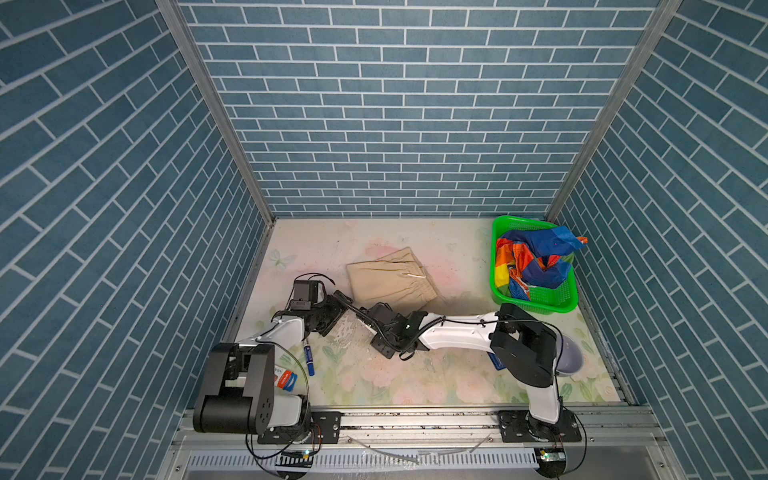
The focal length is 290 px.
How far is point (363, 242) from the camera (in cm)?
115.7
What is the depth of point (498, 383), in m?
0.829
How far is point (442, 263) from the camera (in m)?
1.095
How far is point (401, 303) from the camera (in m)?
0.925
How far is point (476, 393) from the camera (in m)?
0.812
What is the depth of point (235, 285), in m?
1.027
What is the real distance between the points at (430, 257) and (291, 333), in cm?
62.4
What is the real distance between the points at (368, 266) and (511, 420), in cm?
61.3
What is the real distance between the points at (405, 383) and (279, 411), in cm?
36.7
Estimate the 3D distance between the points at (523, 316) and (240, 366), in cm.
48.9
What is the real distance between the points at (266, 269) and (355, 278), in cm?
34.7
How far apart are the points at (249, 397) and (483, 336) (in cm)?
38.2
